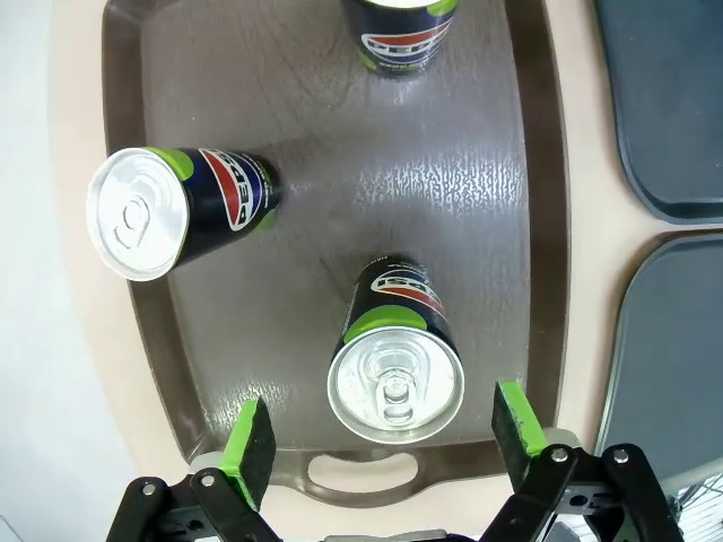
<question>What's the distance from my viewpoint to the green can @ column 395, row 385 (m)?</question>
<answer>0.148 metres, roughly.</answer>
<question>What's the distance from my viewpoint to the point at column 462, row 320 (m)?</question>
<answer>0.265 metres, roughly.</answer>
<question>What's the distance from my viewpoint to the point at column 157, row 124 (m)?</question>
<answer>0.244 metres, roughly.</answer>
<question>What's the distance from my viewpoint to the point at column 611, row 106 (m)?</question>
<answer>0.222 metres, roughly.</answer>
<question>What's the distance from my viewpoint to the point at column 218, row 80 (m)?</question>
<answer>0.234 metres, roughly.</answer>
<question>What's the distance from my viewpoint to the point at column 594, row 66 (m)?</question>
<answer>0.215 metres, roughly.</answer>
